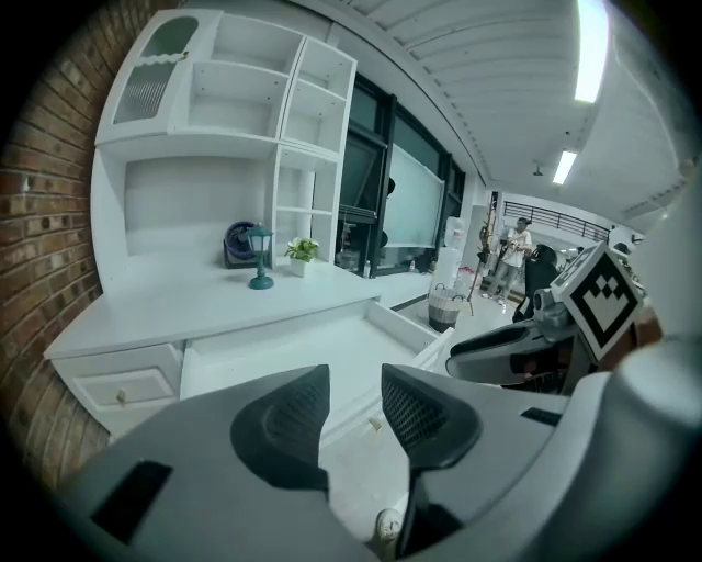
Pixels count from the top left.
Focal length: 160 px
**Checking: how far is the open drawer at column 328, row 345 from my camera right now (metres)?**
Close to 0.461 metres.

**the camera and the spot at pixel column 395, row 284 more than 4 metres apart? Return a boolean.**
false

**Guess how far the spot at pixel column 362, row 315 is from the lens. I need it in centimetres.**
Roughly 60.9 centimetres.

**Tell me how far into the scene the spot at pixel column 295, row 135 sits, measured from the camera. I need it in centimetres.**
About 69.0 centimetres from the camera.

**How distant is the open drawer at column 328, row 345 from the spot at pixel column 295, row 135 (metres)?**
Around 1.027 metres.

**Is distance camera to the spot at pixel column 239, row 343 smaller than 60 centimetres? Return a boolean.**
true

